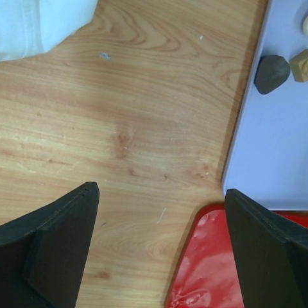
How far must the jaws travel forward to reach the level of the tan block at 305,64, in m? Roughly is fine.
0.14 m.
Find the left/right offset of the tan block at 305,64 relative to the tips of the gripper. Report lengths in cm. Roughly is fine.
Right by 13 cm.
